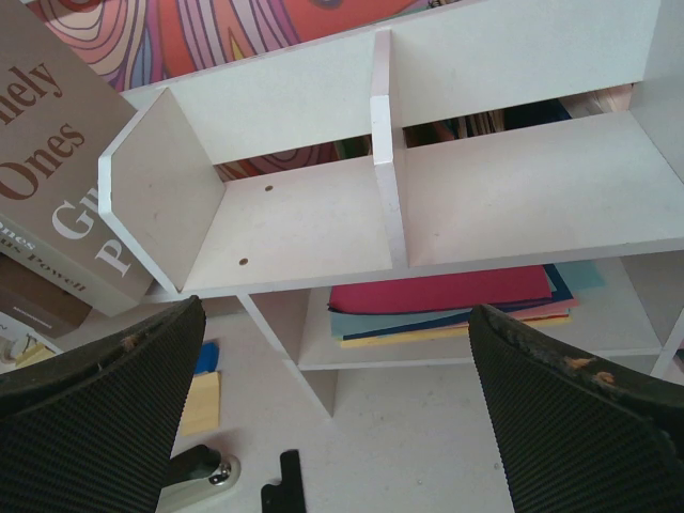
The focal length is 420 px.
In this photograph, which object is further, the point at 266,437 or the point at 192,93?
the point at 266,437

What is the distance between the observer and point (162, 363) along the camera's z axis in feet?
0.378

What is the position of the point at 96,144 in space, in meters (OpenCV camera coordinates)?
(-0.192, -0.092, 0.330)

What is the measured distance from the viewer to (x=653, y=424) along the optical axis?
63 mm

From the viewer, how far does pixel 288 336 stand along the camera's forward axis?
0.403 metres

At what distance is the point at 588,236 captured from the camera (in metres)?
0.271

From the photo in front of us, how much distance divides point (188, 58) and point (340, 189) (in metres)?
0.409

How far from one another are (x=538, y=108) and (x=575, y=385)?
17.10 inches

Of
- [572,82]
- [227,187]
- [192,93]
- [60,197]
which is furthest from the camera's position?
[227,187]

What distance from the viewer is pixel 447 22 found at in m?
0.298

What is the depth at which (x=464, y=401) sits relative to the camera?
47.2 cm

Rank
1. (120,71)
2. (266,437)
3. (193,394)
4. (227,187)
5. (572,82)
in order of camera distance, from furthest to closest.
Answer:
(120,71) → (193,394) → (266,437) → (227,187) → (572,82)

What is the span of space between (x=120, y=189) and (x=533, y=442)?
0.289 meters

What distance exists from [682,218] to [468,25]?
0.190 metres

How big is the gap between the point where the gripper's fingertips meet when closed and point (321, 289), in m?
0.329

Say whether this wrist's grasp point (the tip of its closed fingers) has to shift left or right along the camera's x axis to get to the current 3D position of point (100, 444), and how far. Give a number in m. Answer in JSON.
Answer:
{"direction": "left", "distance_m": 0.048}

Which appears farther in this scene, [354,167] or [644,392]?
[354,167]

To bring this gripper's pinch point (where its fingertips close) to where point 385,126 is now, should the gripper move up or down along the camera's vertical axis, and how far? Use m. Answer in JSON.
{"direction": "up", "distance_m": 0.092}

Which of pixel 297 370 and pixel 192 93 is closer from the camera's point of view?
pixel 192 93

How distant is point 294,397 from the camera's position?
53.2cm

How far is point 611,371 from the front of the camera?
8.6 centimetres

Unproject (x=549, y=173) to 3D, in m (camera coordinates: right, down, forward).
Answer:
(0.158, -0.066, 0.318)

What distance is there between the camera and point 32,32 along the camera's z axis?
317 millimetres

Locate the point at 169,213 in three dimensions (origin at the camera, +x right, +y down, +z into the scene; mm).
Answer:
(-137, -39, 338)

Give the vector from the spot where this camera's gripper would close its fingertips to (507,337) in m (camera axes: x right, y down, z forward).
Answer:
(0.048, 0.004, -0.032)

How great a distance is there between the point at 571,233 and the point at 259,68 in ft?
0.858
